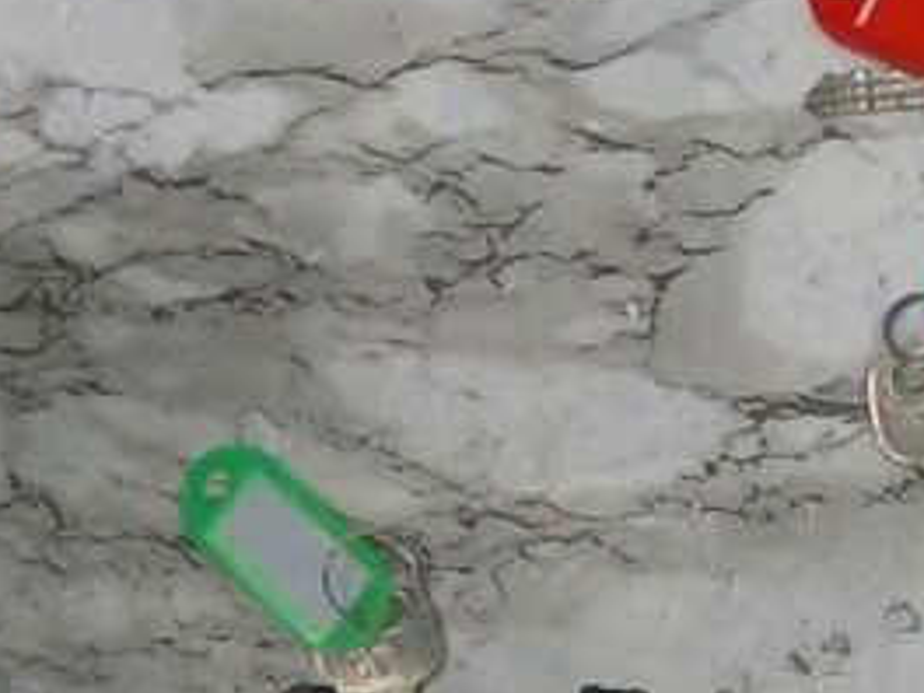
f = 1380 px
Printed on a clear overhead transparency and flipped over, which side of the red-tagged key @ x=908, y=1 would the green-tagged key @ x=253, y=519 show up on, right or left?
right

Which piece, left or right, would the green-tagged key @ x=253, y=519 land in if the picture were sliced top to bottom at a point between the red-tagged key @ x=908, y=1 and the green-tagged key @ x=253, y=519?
left

